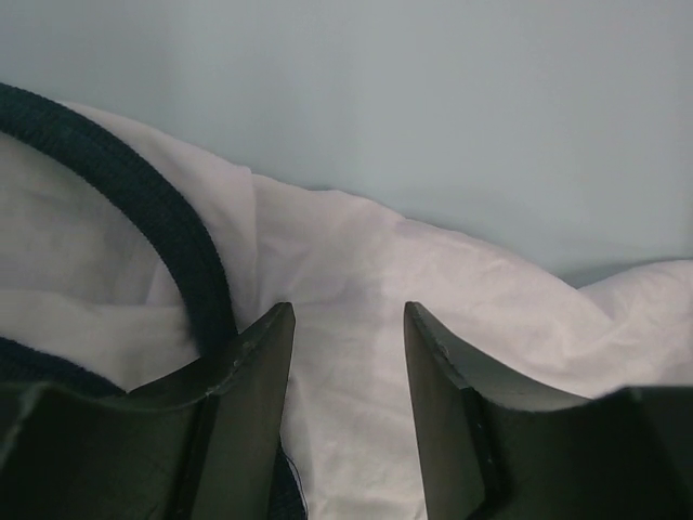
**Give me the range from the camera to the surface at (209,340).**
The depth of the surface at (209,340) is 12.6 cm.

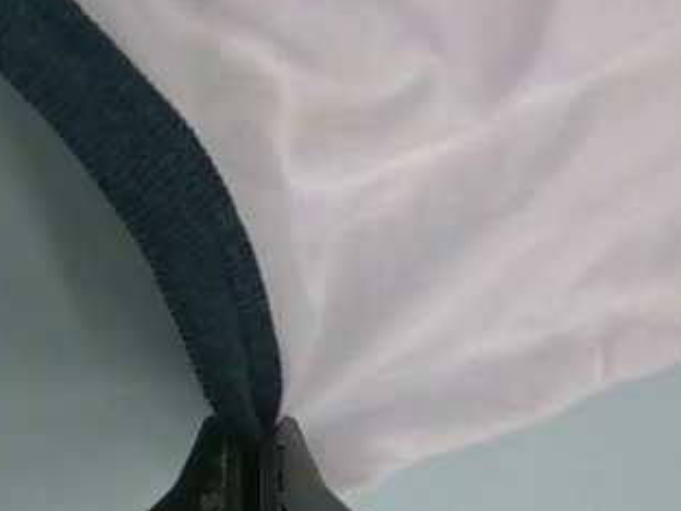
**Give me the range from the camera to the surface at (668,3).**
The depth of the surface at (668,3) is 18.3 cm.

